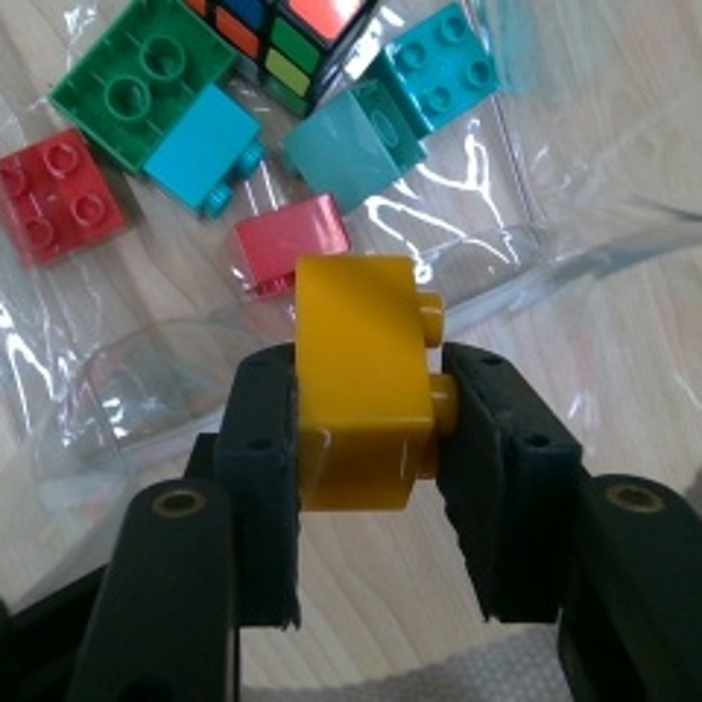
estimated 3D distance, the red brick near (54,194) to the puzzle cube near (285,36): 8 cm.
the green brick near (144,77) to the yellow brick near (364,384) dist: 14 cm.
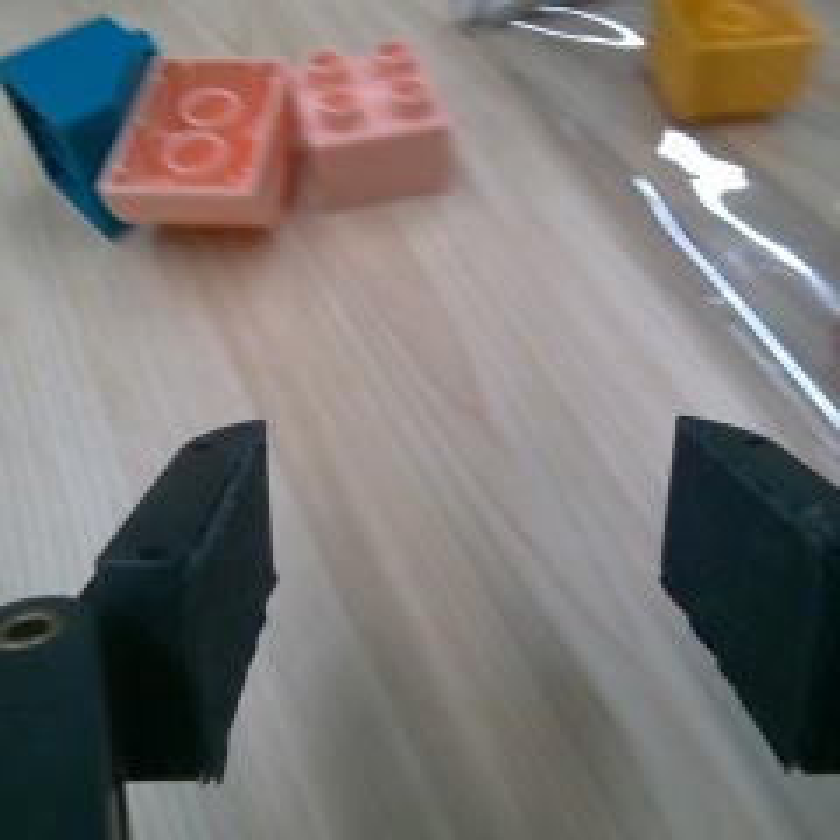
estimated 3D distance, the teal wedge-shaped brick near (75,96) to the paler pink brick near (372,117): 6 cm.
